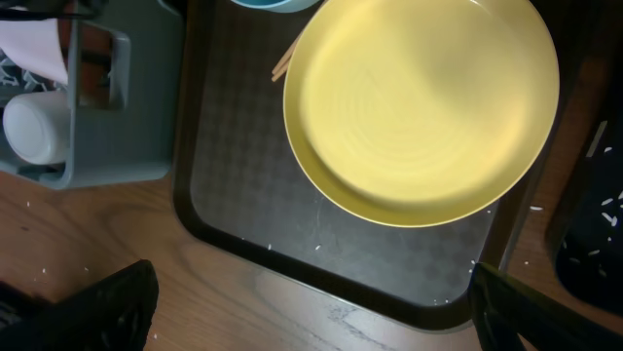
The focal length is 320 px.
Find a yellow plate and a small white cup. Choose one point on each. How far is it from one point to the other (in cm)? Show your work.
Yellow plate: at (421, 100), depth ~ 23.8 cm
Small white cup: at (37, 113), depth ~ 24.0 cm
Difference in the image plane ~ 29.3 cm
Depth difference = 24.0 - 23.8 = 0.2 cm
Straight-line distance = sqrt(difference in the image plane**2 + depth difference**2) = sqrt(29.3**2 + 0.2**2) = 29.3 cm
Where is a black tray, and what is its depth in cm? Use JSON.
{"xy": [251, 208], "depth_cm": 30.3}
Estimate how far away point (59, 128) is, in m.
0.241
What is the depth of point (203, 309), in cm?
34.2
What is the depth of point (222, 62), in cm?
29.3
